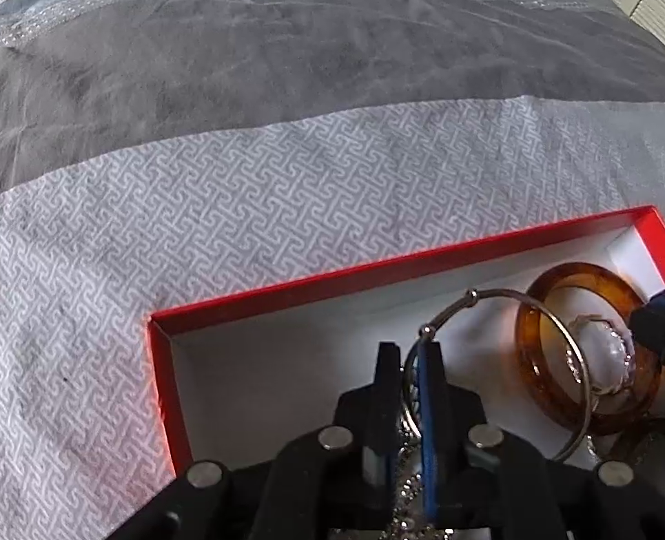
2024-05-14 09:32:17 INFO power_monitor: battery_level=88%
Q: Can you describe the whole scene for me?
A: A dark gripper reaches into an open, red-edged box with a white interior, holding a thin metal hoop. Other jewellery, including an amber-brown ring-shaped piece and some silvery chain, lies in the box. The box rests on fabric with a pale geometric pattern and a plain grey section.
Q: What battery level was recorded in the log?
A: The log recorded a battery level of 88%.
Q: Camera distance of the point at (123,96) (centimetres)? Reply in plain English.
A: The point at (123,96) is at a depth of 18.5 cm.
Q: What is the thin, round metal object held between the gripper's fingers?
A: A metal bangle
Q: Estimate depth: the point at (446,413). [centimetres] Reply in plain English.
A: The point at (446,413) has a depth from the camera of 8.4 cm.
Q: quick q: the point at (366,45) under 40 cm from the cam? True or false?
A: true
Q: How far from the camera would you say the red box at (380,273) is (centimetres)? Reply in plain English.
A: From where the picture was taken, the red box at (380,273) is about 12.4 cm away.
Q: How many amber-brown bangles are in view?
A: Just one
